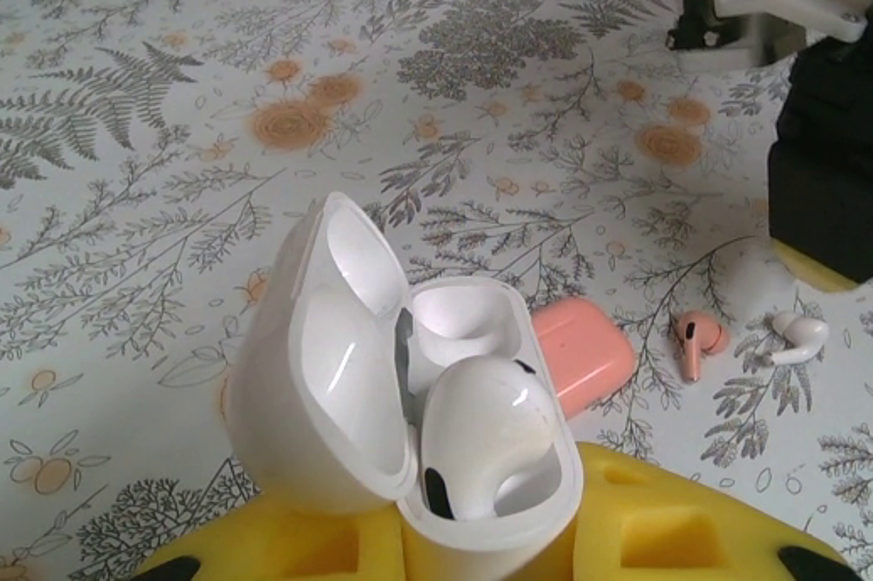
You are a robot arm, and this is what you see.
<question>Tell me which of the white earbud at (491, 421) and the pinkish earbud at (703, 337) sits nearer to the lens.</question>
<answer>The white earbud.</answer>
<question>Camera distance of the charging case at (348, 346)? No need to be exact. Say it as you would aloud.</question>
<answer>Seven centimetres.</answer>
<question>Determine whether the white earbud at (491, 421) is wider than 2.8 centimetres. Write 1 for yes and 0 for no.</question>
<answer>0</answer>
